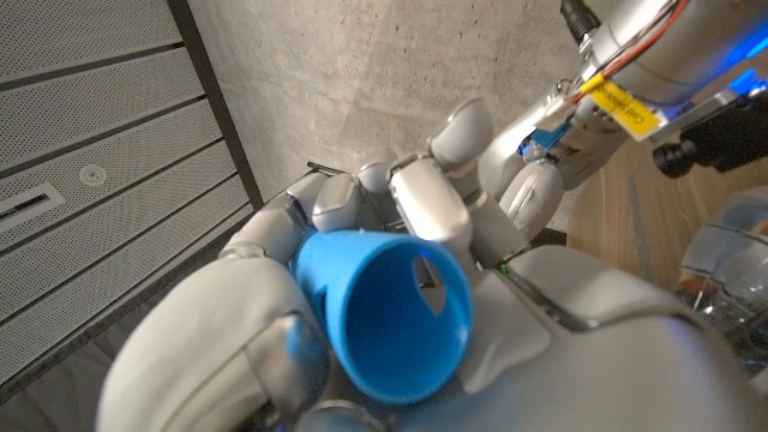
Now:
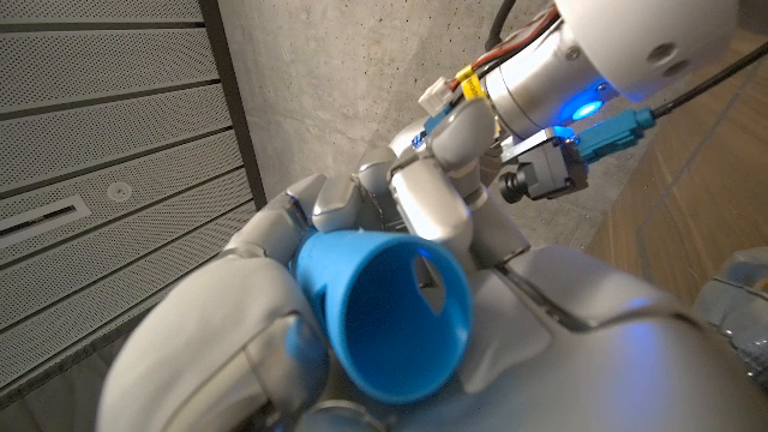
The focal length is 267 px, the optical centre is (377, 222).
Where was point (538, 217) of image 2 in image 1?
hidden
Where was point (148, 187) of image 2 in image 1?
[123, 169]
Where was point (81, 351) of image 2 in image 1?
[74, 340]
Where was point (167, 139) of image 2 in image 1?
[135, 115]
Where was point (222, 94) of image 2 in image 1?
[189, 59]
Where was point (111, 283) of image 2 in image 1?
[101, 270]
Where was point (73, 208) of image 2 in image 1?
[46, 196]
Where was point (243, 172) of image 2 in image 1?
[223, 145]
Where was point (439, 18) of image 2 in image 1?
out of view
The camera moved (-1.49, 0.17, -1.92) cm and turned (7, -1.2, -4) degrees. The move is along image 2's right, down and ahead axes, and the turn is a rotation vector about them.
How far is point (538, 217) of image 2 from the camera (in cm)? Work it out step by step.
Same point in image 1: hidden, so can't triangulate
Depth ~ 79.6 cm
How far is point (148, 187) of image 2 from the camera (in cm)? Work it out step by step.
Same point in image 1: (123, 169)
Lens distortion: small
Without the rotation = (123, 169) rotated by (-7, 1.2, 4) degrees = (141, 186)
Shift in x = 141 - 148 = -7 px, too small to triangulate
Depth ~ 113.6 cm
